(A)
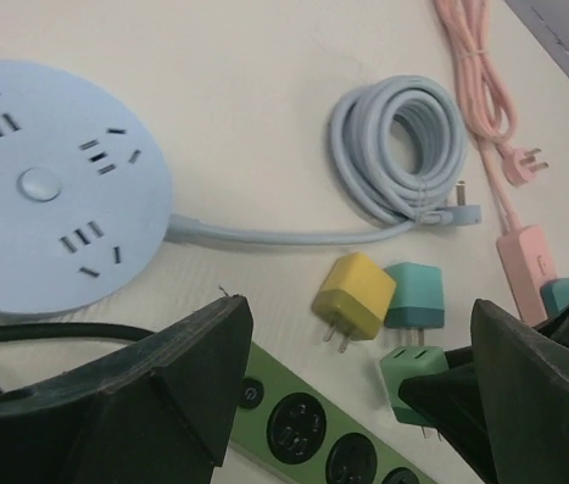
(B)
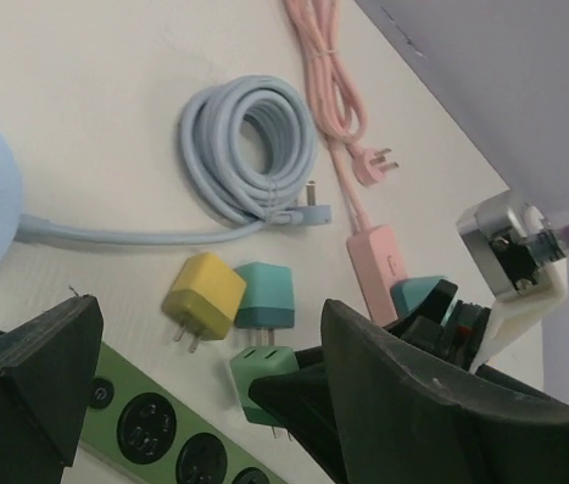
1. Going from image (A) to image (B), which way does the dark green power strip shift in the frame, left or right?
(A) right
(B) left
B
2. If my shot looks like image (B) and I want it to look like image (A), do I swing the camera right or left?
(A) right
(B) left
B
